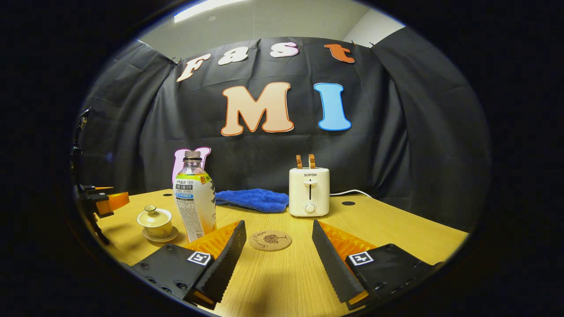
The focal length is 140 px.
* **the white toaster width across:** 5.2 inches.
